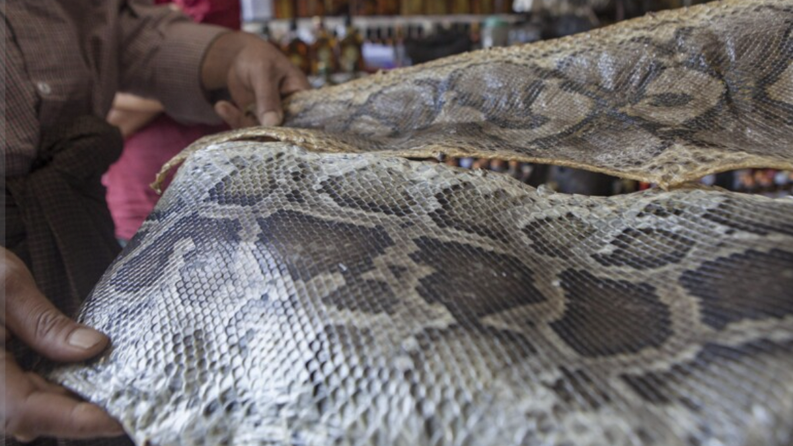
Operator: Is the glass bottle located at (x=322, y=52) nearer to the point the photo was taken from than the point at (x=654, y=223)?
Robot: Nope.
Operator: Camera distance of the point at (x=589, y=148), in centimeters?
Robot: Approx. 128.9 centimeters.
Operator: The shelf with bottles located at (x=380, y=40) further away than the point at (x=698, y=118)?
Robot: Yep.
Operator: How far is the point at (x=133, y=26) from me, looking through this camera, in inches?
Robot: Approx. 66.7 inches.
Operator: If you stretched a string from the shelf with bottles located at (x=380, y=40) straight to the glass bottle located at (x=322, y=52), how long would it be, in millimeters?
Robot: Approx. 280 millimeters.
